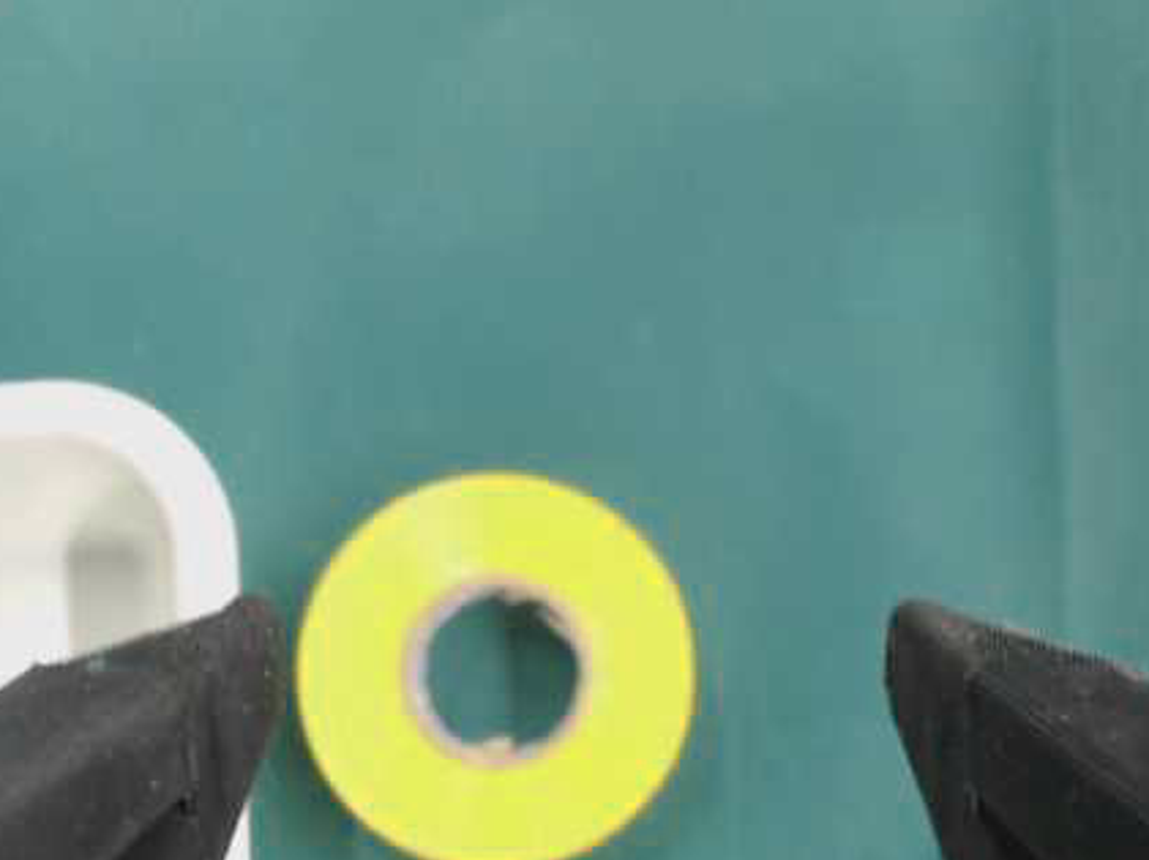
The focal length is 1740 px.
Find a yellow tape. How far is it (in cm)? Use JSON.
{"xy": [492, 809], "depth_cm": 32.5}
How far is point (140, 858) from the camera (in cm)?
13.9
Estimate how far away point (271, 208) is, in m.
0.353
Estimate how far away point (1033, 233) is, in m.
0.349
